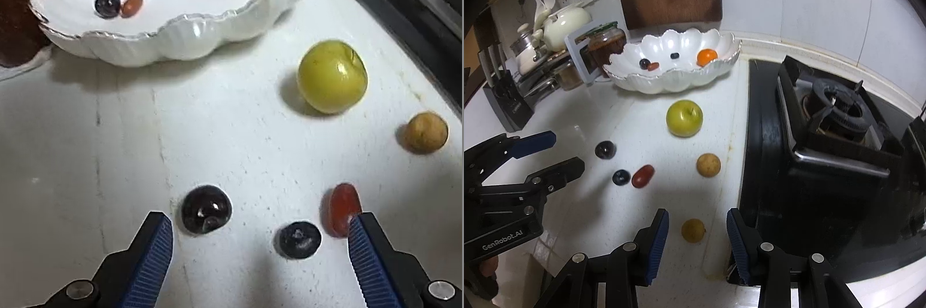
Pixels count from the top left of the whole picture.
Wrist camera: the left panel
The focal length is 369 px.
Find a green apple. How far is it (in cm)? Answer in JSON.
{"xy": [332, 76], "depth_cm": 22.5}
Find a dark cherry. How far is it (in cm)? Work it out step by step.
Location: (206, 210)
Edges: (193, 188), (214, 230)
Apparent span = √((214 − 193)² + (230 − 188)²) = 47 px
Real span ≈ 2.6 cm
Depth = focal length × real span / apparent span = 369 × 2.6 / 47 = 20.4 cm
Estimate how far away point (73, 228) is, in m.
0.217
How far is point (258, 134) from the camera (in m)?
0.251
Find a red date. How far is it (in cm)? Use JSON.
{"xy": [341, 208], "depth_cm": 19.5}
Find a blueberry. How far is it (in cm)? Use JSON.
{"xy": [300, 240], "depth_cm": 18.8}
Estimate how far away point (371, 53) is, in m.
0.291
